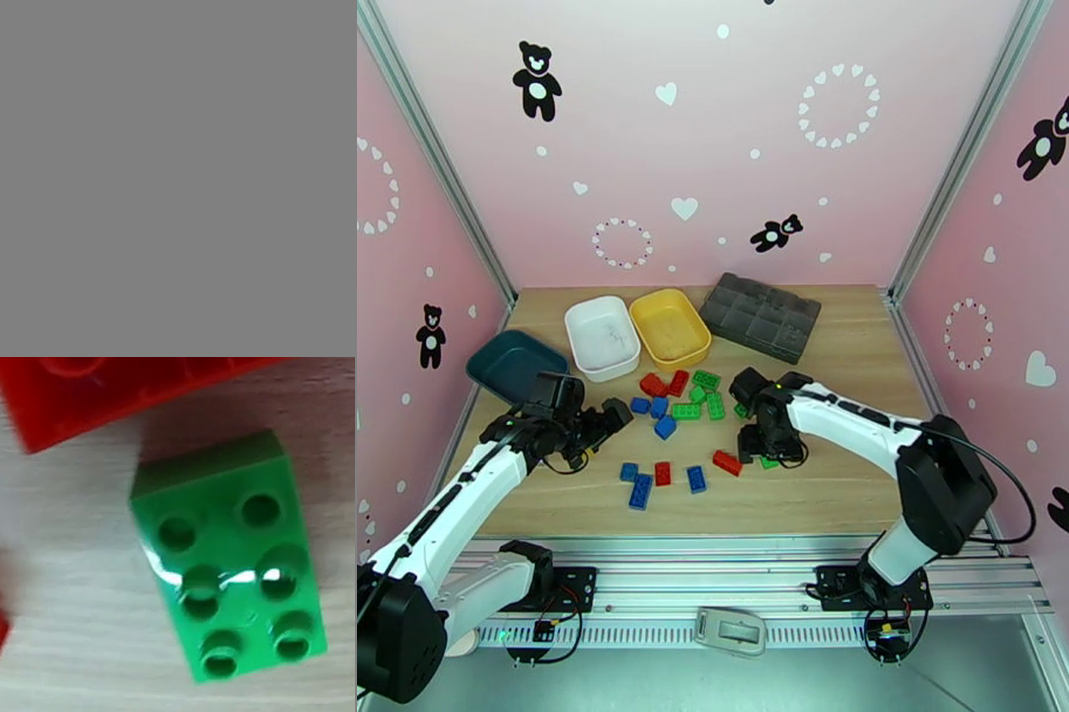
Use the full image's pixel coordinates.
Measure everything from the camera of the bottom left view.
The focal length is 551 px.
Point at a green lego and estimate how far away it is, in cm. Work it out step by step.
Location: (230, 568)
Edge pixels: (155, 578), (307, 540)
Span in the image = √((307 - 155)² + (578 - 540)²) = 157 px
Actual span ≈ 3.0 cm
Depth = focal length · actual span / span in the image = 551 · 3.0 / 157 = 10.5 cm
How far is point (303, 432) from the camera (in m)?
0.117
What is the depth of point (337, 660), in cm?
14.3
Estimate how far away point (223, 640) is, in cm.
11.0
